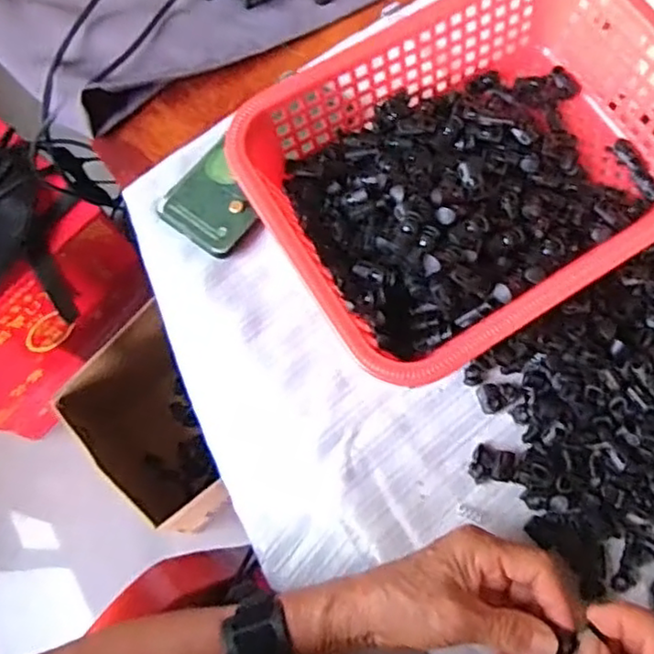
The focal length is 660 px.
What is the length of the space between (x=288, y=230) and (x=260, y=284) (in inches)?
3.22

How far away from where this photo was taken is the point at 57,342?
2.778ft

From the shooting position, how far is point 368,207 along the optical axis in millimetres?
430

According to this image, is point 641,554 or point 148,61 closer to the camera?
point 641,554

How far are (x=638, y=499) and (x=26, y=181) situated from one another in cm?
68.6

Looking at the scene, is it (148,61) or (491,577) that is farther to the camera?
(148,61)

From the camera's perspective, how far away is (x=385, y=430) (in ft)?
1.459

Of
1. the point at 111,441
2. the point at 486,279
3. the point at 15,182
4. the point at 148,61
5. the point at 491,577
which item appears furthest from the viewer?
the point at 111,441

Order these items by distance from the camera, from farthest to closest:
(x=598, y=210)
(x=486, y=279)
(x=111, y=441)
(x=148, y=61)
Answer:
1. (x=111, y=441)
2. (x=148, y=61)
3. (x=598, y=210)
4. (x=486, y=279)

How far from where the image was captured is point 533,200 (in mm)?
449

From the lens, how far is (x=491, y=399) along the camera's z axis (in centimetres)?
44.0

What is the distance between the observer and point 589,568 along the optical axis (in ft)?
1.322

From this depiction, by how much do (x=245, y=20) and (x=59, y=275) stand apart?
36.7 centimetres

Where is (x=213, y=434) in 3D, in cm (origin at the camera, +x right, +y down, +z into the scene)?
(-8.5, 8.1, 50.8)

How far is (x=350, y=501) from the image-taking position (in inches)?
17.06

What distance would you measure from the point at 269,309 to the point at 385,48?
0.646 ft

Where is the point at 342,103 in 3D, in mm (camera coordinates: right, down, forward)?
(11, -157, 461)

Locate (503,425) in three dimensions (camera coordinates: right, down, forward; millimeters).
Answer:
(118, 65, 439)

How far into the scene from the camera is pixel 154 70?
0.530 metres

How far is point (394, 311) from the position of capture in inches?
16.71

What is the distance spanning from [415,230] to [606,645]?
25.3 cm

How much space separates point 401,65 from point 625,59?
0.163 meters

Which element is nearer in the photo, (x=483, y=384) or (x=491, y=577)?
(x=491, y=577)
